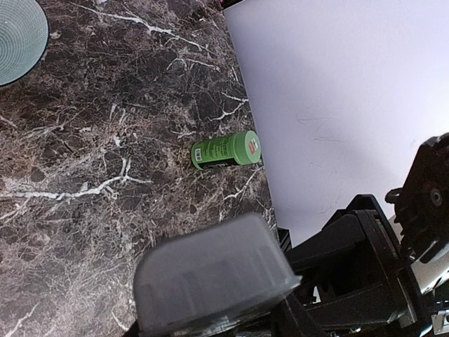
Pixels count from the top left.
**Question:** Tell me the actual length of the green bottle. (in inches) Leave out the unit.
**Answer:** 4.5

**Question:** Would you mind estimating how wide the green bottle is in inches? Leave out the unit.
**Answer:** 1.8

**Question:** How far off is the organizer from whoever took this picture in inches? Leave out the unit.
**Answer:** 2.0

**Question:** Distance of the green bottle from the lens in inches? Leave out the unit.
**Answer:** 14.1

